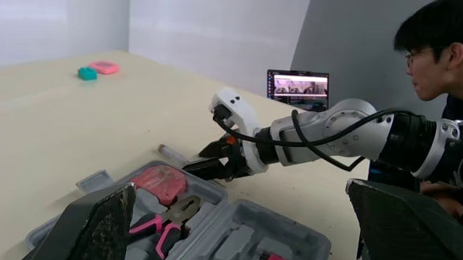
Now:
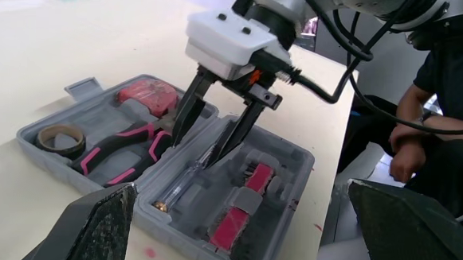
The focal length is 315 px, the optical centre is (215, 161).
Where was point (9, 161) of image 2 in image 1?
out of view
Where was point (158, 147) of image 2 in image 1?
[165, 243]
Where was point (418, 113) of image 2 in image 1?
hidden
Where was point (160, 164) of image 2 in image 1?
out of view
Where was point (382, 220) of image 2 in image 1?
on the gripper
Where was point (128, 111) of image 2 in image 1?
[138, 202]
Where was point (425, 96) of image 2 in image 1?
hidden
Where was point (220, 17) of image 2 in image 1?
moved
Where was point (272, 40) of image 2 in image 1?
moved
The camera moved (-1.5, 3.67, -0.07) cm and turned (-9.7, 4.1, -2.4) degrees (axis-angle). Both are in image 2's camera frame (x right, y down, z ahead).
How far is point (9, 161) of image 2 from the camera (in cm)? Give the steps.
In image 1: out of view, so can't triangulate
Depth by eye ≈ 25.1 cm
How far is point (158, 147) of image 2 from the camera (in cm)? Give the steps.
In image 1: (165, 243)
Lens distortion: small
Corrected for the turn = (165, 243) rotated by (9.7, -4.1, 2.4) degrees = (141, 186)
Parallax in y = 186 − 147 = 39 px
Pixels from centre = 186 − 161 = 25 px
Depth = (focal length × move down − pixels from centre × move ahead) ÷ parallax = (315 × 3.67 − 25 × (-0.07)) ÷ 39 = (1156.05 − (-1.75)) ÷ 39 = 1157.8 ÷ 39 = 29.7 cm
